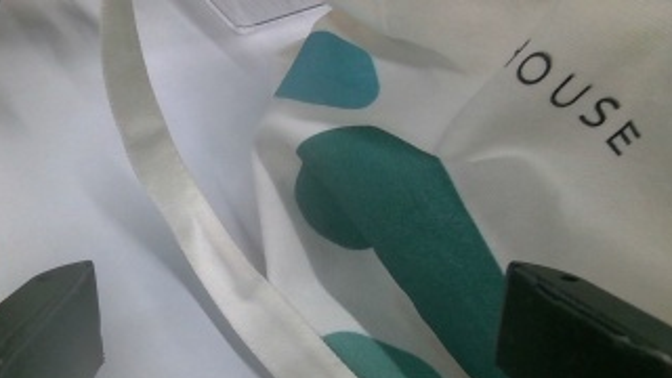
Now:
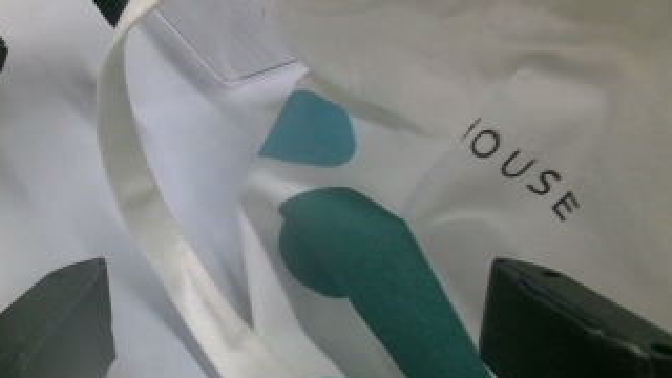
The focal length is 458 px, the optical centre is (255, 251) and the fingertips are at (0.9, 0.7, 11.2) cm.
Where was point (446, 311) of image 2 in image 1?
[482, 255]
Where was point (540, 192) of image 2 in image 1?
[594, 123]
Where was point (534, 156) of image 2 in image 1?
[590, 81]
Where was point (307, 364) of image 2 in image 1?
[324, 315]
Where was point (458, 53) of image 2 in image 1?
out of view
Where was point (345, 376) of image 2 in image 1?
[364, 330]
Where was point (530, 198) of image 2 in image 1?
[581, 131]
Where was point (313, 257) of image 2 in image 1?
[334, 200]
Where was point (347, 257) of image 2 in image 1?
[372, 198]
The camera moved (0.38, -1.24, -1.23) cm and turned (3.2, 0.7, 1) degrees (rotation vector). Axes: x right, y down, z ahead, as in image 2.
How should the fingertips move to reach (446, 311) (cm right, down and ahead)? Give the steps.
Match in image 1: (482, 255)
Lens distortion: small
With the camera's turn undone = (482, 255) rotated by (-3.2, -0.7, -1) degrees = (476, 277)
Parallax in y = 277 - 311 = -34 px
Pixels from centre = 277 - 251 = 26 px
Depth = (focal length · move down - pixels from centre · move ahead) / parallax = (458 · (-1.24) - 26 · (-1.23)) / (-34) = (-567.92 - (-31.98)) / (-34) = -535.94 / (-34) = 15.8 cm
Right of the camera = (x - centre x) · depth / focal length = (446 - 255) · 15.8 / 458 = 6.6 cm
Down from the camera = (y - centre y) · depth / focal length = (311 - 251) · 15.8 / 458 = 2.1 cm
Offset = (right, down, depth) - fingertips = (6.6, 2.1, 15.8) - (0.9, 0.7, 11.2) = (5.7, 1.4, 4.6) cm
Between the fingers? no
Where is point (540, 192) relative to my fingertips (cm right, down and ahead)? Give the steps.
Match in image 1: (594, 123)
Lens distortion: small
With the camera's turn undone = (594, 123) rotated by (-3.2, -0.7, -1) degrees = (579, 145)
Parallax in y = 145 - 192 = -47 px
Pixels from centre = 145 - 251 = -106 px
Depth = (focal length · move down - pixels from centre · move ahead) / parallax = (458 · (-1.24) - (-106) · (-1.23)) / (-47) = (-567.92 - 130.38) / (-47) = -698.3 / (-47) = 14.9 cm
Right of the camera = (x - centre x) · depth / focal length = (540 - 255) · 14.9 / 458 = 9.3 cm
Down from the camera = (y - centre y) · depth / focal length = (192 - 251) · 14.9 / 458 = -1.9 cm
Offset = (right, down, depth) - fingertips = (9.3, -1.9, 14.9) - (0.9, 0.7, 11.2) = (8.4, -2.6, 3.7) cm
Between the fingers? no
